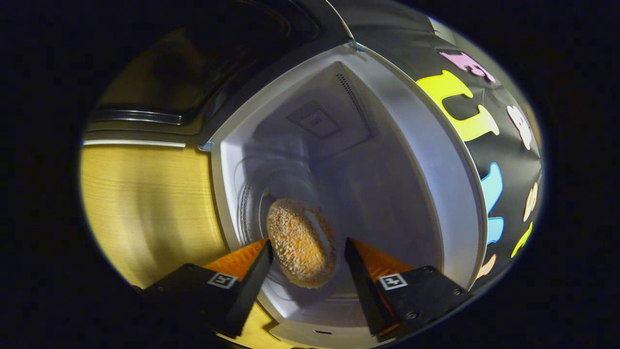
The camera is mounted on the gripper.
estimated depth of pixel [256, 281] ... 3.1 in.
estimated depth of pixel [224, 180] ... 5.7 in.
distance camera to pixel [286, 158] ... 9.3 in.
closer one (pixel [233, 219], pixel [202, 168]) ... Pixel [233, 219].
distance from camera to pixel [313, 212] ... 5.1 in.
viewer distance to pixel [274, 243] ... 4.5 in.
